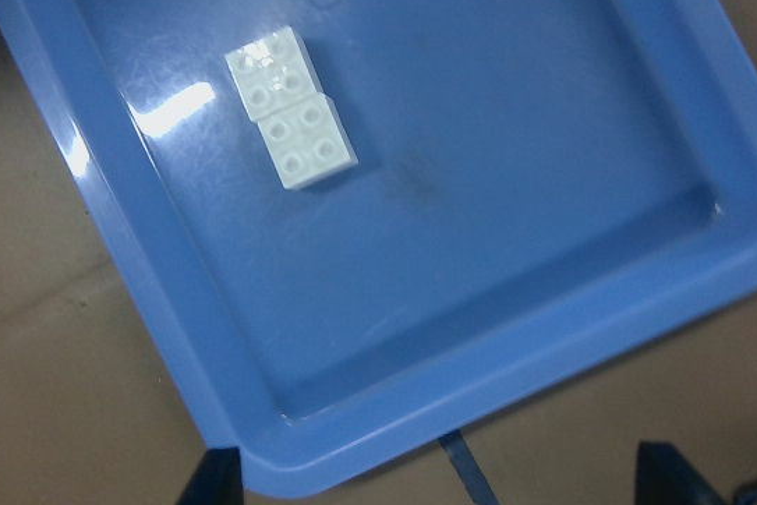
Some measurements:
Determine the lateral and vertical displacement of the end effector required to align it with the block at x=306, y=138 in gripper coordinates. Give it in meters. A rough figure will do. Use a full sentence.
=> It's 0.05 m to the left and 0.08 m up in the gripper's frame.
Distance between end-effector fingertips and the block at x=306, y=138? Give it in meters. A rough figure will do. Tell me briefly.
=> Around 0.16 m, I'd say.
